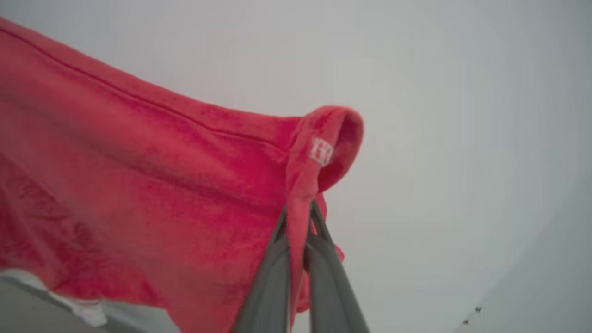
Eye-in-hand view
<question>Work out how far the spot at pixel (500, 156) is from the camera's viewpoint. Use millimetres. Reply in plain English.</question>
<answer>The range from the camera to the spot at pixel (500, 156) is 303 millimetres.</answer>
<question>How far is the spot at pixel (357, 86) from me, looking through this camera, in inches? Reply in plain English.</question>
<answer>The depth of the spot at pixel (357, 86) is 11.4 inches.</answer>
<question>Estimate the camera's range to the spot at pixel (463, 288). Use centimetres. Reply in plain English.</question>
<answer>Along the camera's viewing axis, the spot at pixel (463, 288) is 35.3 centimetres out.</answer>
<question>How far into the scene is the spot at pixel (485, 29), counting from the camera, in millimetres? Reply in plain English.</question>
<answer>The spot at pixel (485, 29) sits 295 millimetres from the camera.</answer>
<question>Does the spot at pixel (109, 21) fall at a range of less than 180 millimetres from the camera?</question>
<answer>no</answer>
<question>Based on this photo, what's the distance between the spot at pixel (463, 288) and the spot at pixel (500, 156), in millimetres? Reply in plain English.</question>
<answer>The straight-line distance between the spot at pixel (463, 288) and the spot at pixel (500, 156) is 216 millimetres.</answer>
